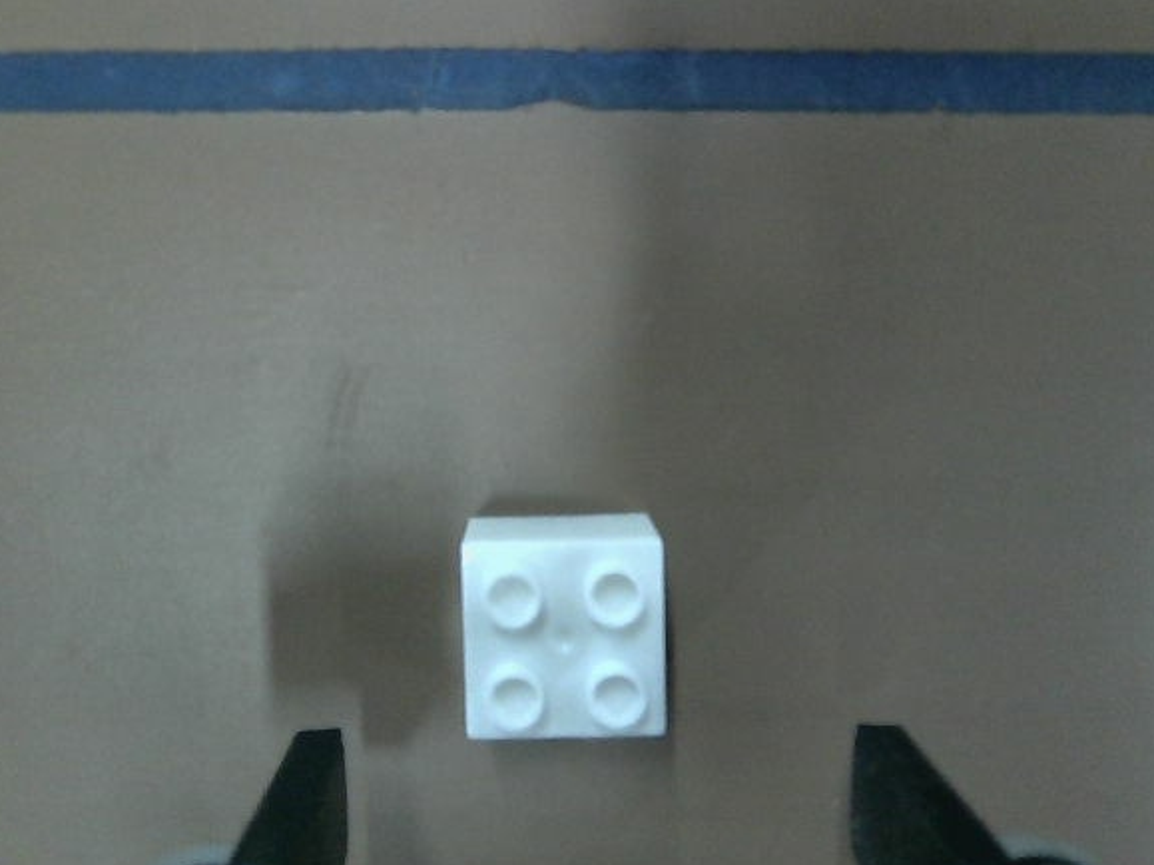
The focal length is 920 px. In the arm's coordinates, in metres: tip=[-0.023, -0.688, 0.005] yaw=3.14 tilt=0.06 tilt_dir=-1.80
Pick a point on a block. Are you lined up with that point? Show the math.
Block: pixel (561, 590)
Where the gripper would land: (599, 719)
Error right in the image ~ -0.007 m
Error up in the image ~ 0.030 m
Image right, in the arm's axes = (cos(yaw), sin(yaw)) = (cos(3.14), sin(3.14)) = (-1.000, 0.002)
Image up, in the arm's axes = (-sin(yaw), cos(yaw)) = (-0.002, -1.000)
Move = error right * image right + error up * image up = -0.007 * (-1.000, 0.002) + 0.030 * (-0.002, -1.000) = (0.007, -0.030) m
Goal = tip + move = (-0.023, -0.688) + (0.007, -0.030) = (-0.016, -0.718) m
Length of the move = sqrt(0.007**2 + (-0.030)**2) = 0.031 m
Lined up (within 0.02 m)? 0.031 >= 0.02, so no
